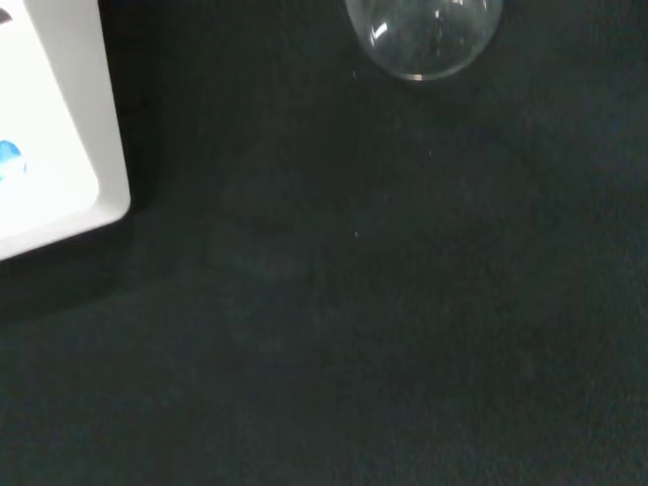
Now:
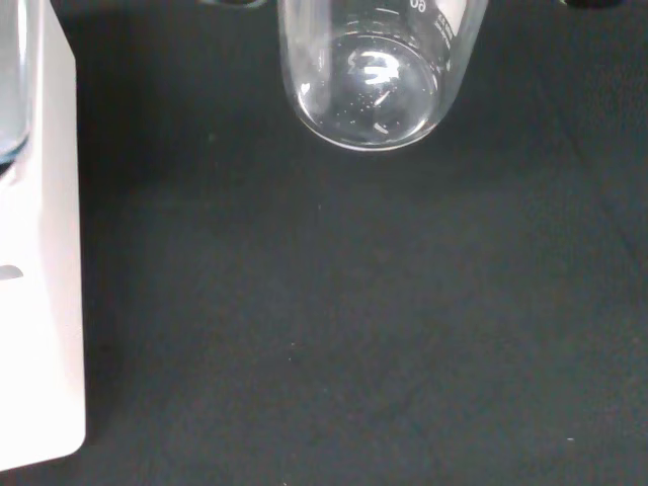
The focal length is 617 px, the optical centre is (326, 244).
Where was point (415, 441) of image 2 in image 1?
[513, 178]
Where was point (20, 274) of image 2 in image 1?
[9, 18]
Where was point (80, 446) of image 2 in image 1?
[128, 209]
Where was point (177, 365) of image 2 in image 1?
[221, 117]
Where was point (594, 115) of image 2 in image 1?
out of view
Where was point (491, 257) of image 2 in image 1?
out of view
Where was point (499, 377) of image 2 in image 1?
[631, 85]
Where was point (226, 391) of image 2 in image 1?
[279, 142]
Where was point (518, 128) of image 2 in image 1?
out of view
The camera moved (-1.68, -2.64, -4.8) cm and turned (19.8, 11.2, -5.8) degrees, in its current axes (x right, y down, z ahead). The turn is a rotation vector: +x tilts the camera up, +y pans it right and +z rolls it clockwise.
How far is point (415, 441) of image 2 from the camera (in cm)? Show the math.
Match in image 1: (513, 178)
Lens distortion: small
Without the rotation = (513, 178) rotated by (-19.8, -11.2, 5.8) degrees = (384, 406)
Parallax in y = 406 − 441 = -35 px
Pixels from centre = 406 − 244 = 162 px
Depth = (focal length × move down − pixels from centre × move ahead) / parallax = (617 × (-2.64) − 162 × (-4.8)) / (-35) = (-1628.88 − (-777.6)) / (-35) = -851.28 / (-35) = 24.3 cm
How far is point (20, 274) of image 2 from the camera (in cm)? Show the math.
Match in image 1: (9, 18)
Lens distortion: small
Without the rotation = (9, 18) rotated by (-19.8, -11.2, 5.8) degrees = (-114, 190)
Parallax in x = -114 − 20 = -134 px
Pixels from centre = -114 − 326 = -440 px
Depth = (focal length × move right − pixels from centre × move ahead) / parallax = (617 × (-1.68) − (-440) × (-4.8)) / (-134) = (-1036.56 − 2112) / (-134) = -3148.56 / (-134) = 23.5 cm
